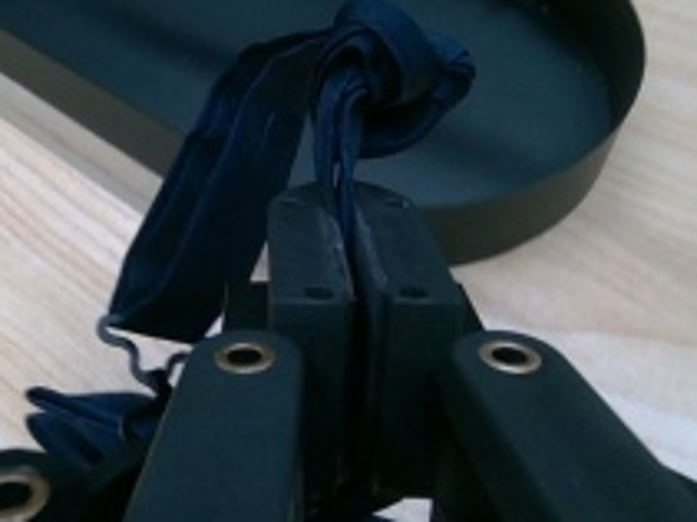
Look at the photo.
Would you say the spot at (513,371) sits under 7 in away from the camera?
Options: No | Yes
Yes
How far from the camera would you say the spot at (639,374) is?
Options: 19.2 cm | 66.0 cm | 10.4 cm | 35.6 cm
19.2 cm
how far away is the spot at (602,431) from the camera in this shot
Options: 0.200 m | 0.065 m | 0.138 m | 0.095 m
0.065 m
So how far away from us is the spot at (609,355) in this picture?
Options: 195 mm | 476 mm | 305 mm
195 mm
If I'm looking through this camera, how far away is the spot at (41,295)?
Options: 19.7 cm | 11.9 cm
19.7 cm
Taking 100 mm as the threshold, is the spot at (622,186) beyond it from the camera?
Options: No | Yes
Yes
